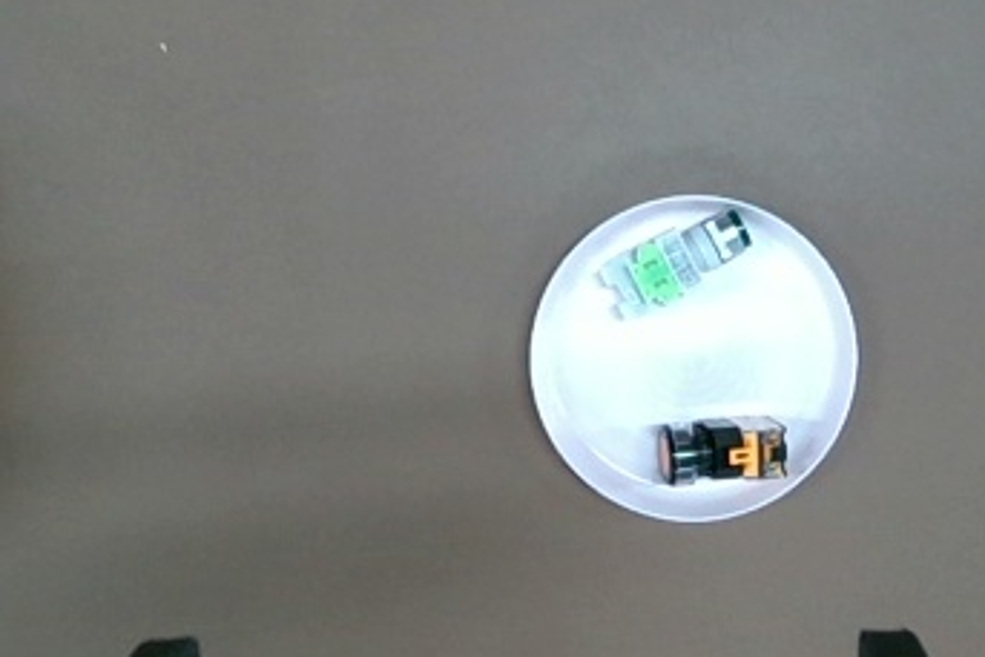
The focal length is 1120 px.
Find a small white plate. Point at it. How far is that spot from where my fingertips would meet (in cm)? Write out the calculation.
Where the fingertips would meet: at (530, 655), depth: about 16.4 cm
Small white plate: at (805, 331), depth: about 64.1 cm
Forward = object depth - fingertip depth = 64.1 - 16.4 = 47.7 cm
Right of the fingertips: about 12.7 cm
Down from the fingertips: about -1.4 cm
Distance = sqrt(forward^2 + right^2 + down^2) = sqrt(47.7^2 + 12.7^2 + (-1.4)^2) = 49.4 cm
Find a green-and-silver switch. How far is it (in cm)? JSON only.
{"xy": [676, 268], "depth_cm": 61.2}
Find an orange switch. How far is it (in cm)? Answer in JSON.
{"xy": [719, 448], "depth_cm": 61.0}
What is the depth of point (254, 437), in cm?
63.6
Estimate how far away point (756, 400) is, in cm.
64.2
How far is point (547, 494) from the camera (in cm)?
64.2
